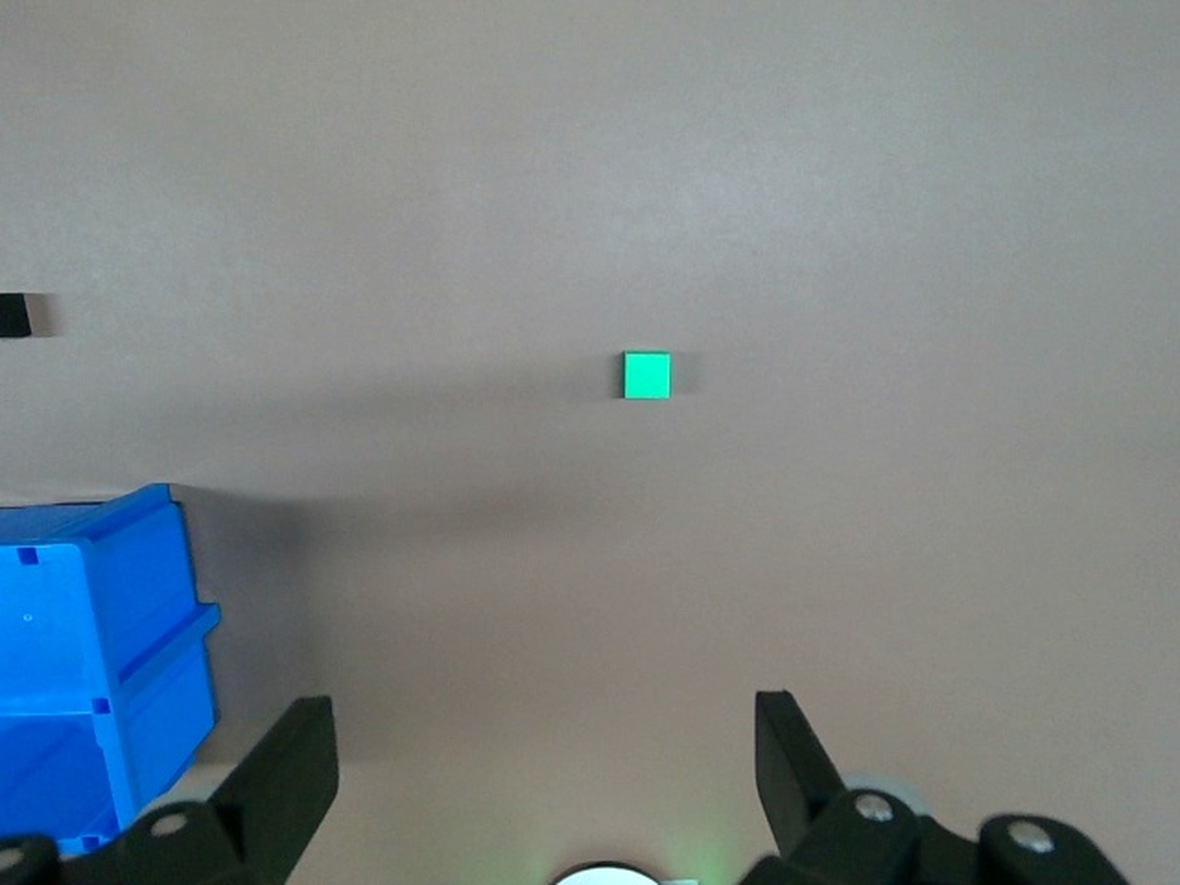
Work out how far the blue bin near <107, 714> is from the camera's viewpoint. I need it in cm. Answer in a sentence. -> The blue bin near <107, 714> is at a depth of 51 centimeters.
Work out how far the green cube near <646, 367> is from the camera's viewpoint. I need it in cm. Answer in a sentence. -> The green cube near <646, 367> is at a depth of 56 centimeters.
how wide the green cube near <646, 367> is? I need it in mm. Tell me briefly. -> Edge to edge, the green cube near <646, 367> spans 36 millimeters.
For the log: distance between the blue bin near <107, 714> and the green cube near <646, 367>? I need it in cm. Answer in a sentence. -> The vector from the blue bin near <107, 714> to the green cube near <646, 367> has a length of 47 centimeters.
